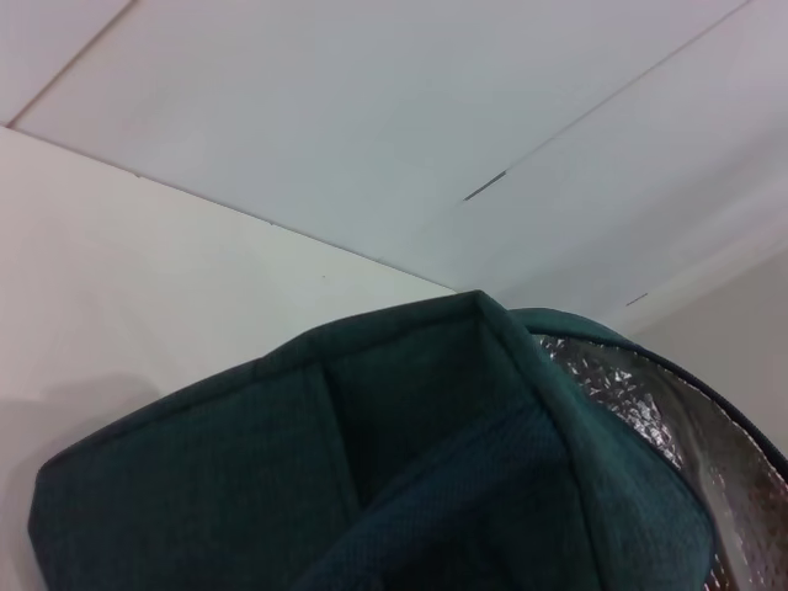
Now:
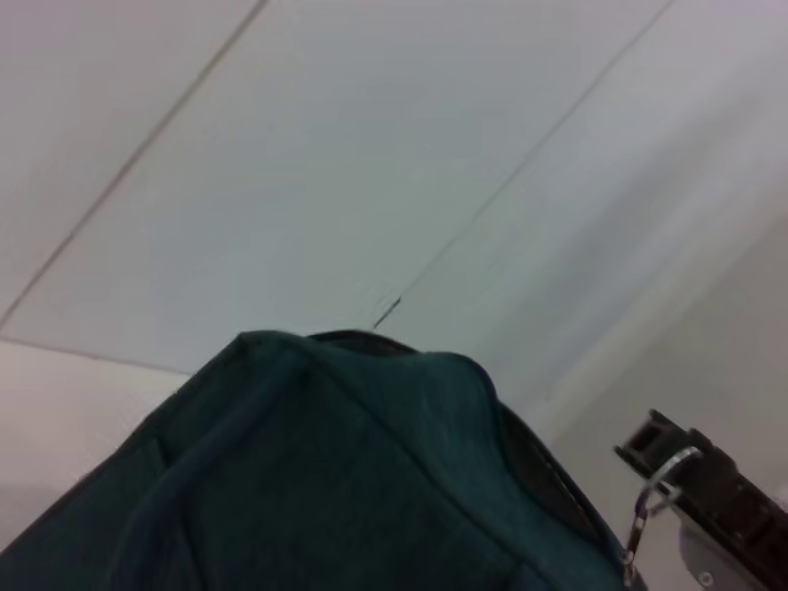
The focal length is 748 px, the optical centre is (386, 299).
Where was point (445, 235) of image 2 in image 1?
[578, 108]
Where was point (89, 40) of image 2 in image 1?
out of view
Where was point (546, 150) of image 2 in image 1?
[734, 25]
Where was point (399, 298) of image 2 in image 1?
[503, 172]
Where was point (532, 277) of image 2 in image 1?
[660, 176]
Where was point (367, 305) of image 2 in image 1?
[463, 179]
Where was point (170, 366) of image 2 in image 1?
[224, 200]
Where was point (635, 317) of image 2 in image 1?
[752, 238]
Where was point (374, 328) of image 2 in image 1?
[466, 200]
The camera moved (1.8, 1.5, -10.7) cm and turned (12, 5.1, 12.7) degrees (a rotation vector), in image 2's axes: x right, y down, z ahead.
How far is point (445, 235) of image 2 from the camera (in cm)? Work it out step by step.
Match in image 1: (578, 108)
Lens distortion: small
With the camera's turn undone = (578, 108) rotated by (-12, -5.1, -12.7) degrees = (476, 241)
Parallax in x = 476 - 445 = 31 px
Pixels from centre = 476 - 386 = 90 px
Depth = (focal length * move right - pixels from centre * move ahead) / parallax = (748 * 1.8 - 90 * (-10.7)) / 31 = (1346.4 - (-963)) / 31 = 2309.4 / 31 = 74.5 cm
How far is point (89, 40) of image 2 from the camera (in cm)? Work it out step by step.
Match in image 1: out of view, so can't triangulate
Depth ≈ 38.1 cm
